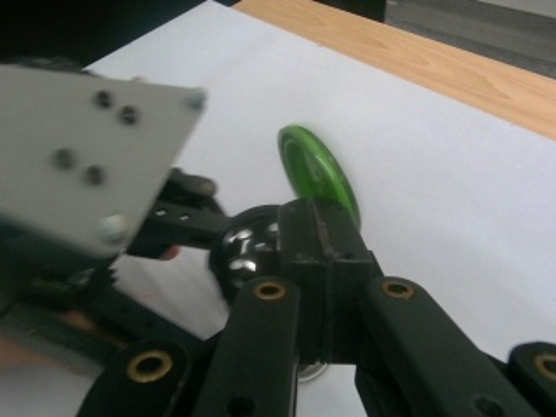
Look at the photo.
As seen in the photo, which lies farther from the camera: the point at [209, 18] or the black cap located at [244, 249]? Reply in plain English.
Between the point at [209, 18] and the black cap located at [244, 249], the object deeper in the scene is the point at [209, 18].
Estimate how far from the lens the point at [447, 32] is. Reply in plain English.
The photo places the point at [447, 32] at a depth of 1.668 m.
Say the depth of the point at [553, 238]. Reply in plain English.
The point at [553, 238] is at a depth of 0.224 m.
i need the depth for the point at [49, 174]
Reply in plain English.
In this image, the depth of the point at [49, 174] is roughly 0.064 m.
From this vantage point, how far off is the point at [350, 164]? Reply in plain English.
The range from the camera to the point at [350, 164] is 0.282 m.
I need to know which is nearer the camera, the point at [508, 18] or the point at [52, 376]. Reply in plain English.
Looking at the point at [508, 18] and the point at [52, 376], the camera sits closer to the point at [52, 376].
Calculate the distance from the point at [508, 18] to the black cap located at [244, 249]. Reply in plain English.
Going straight from the point at [508, 18] to the black cap located at [244, 249] covers 2.013 m.
